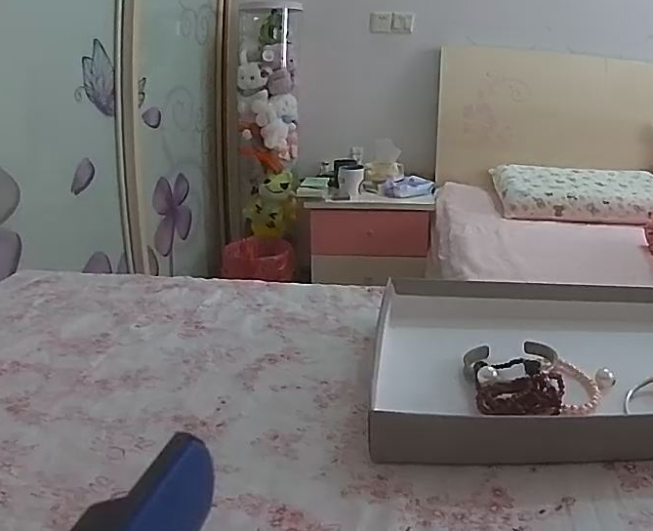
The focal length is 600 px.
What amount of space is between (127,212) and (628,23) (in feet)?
6.55

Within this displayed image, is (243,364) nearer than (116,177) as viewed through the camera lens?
Yes

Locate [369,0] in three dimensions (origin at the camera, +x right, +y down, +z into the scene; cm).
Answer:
(13.1, -104.1, 220.6)

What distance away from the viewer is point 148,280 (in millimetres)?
599

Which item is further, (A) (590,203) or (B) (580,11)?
(B) (580,11)

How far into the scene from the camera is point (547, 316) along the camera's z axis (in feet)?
1.57

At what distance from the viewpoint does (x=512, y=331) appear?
18.26 inches

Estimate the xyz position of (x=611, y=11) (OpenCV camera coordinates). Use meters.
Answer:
(1.101, -1.047, 2.067)

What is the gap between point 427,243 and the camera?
2102 millimetres

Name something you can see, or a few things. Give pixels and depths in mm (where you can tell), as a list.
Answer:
- bed [561,251]: 1579 mm
- nightstand [364,225]: 2118 mm
- pink pearl bracelet [583,388]
- shallow grey tray [609,439]: 291 mm
- dark red bead bracelet [517,395]

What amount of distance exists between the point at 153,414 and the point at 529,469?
23.2 centimetres

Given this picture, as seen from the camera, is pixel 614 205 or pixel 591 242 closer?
pixel 591 242

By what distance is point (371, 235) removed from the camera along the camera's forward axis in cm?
212.5

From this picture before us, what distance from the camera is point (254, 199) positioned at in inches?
90.63

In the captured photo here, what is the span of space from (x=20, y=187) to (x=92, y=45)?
17.59 inches

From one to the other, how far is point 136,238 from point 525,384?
4.921 ft

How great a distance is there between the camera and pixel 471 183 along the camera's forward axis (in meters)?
2.29

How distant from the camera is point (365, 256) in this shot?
2151 millimetres
